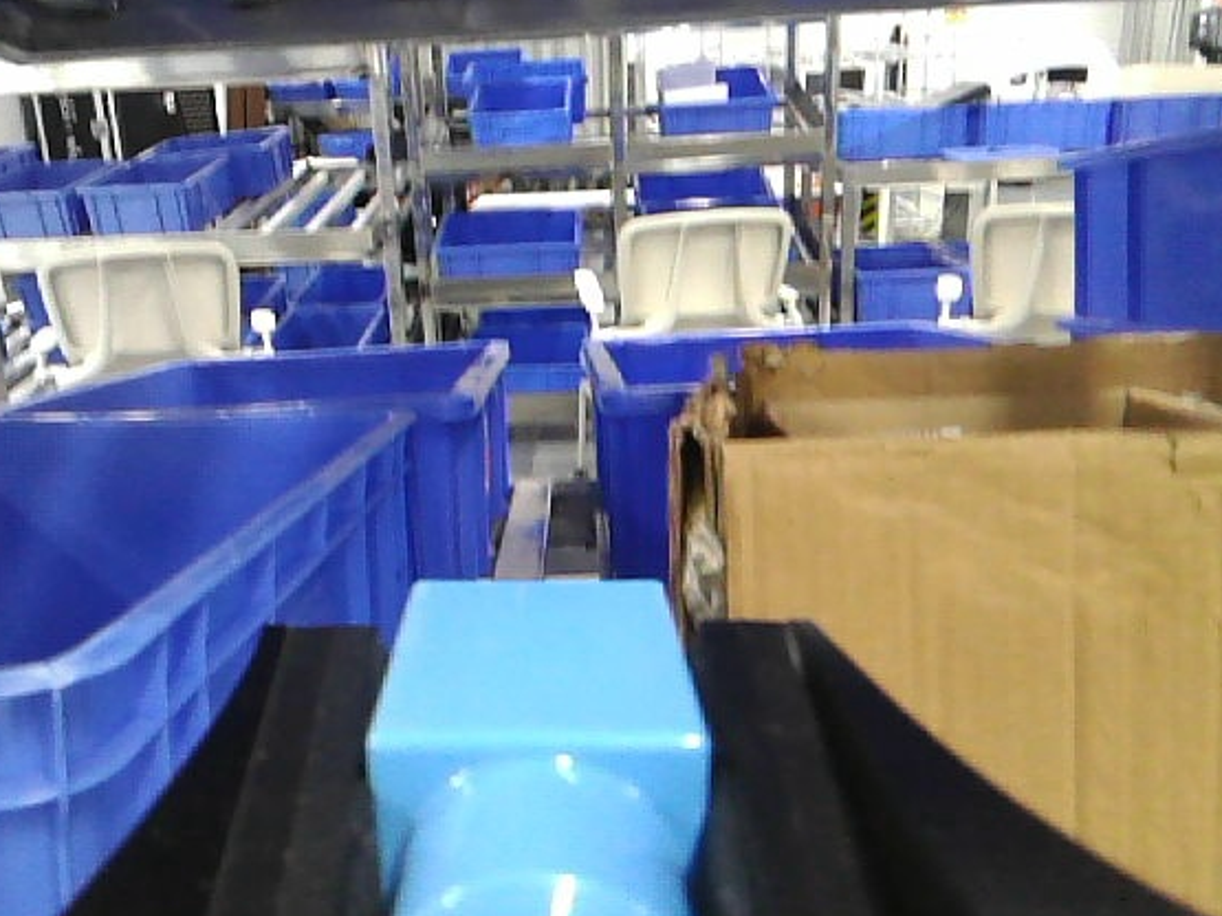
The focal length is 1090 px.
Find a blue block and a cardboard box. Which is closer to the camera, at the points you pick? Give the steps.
Blue block: pixel (540, 738), depth ≈ 9.1 cm
Cardboard box: pixel (1005, 520), depth ≈ 33.3 cm
Comparison: 9.1 < 33.3
Answer: blue block
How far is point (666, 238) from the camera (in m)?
2.15
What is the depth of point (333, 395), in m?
1.06
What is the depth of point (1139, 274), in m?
0.89
